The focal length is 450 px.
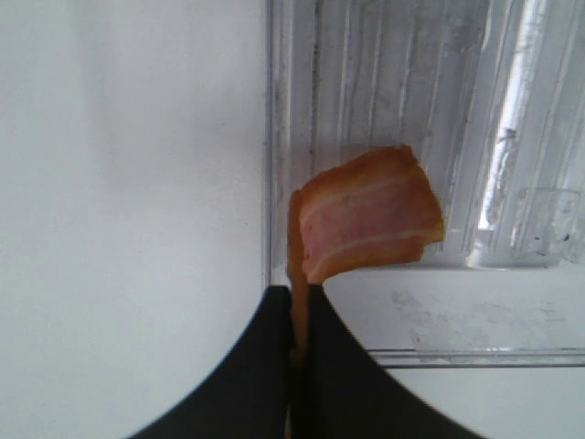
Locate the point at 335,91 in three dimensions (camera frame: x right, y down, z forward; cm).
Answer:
(1.6, -3.9, 16.2)

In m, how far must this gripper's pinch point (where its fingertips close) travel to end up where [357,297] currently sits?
0.067

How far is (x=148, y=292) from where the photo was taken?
19.2 cm

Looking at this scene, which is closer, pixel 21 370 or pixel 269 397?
pixel 269 397

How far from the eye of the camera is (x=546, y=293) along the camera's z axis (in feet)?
0.656

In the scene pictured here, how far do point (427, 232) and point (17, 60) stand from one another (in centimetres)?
15.7

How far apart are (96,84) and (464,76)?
0.425 feet

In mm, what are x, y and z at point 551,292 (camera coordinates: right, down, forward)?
(114, 41, 200)

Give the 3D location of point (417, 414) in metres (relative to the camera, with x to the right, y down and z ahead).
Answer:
(0.018, 0.030, 0.064)

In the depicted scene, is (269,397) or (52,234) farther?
(52,234)

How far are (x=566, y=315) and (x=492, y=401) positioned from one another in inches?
3.05

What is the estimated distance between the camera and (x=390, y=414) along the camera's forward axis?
6.4 centimetres

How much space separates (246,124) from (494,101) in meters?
0.091

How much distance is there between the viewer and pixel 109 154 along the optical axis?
16.8cm

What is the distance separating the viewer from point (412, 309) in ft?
0.562

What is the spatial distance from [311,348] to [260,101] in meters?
0.100

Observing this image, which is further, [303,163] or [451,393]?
[451,393]

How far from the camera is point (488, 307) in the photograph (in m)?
0.174

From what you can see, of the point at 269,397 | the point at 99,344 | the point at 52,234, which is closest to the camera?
the point at 269,397

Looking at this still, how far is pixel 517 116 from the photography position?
0.551 feet

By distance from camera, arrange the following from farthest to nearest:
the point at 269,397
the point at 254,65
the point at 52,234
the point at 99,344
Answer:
the point at 99,344
the point at 52,234
the point at 254,65
the point at 269,397

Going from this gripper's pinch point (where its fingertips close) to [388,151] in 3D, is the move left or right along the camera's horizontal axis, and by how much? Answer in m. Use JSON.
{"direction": "right", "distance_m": 0.036}

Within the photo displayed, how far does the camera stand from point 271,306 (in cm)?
10.3

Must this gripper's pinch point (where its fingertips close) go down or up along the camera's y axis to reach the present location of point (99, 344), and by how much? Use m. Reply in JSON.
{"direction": "down", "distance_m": 0.033}

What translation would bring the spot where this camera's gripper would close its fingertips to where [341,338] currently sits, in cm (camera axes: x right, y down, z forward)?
(1.0, -0.4, -3.2)

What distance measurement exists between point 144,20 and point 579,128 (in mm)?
161

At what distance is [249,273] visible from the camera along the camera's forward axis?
0.191 metres
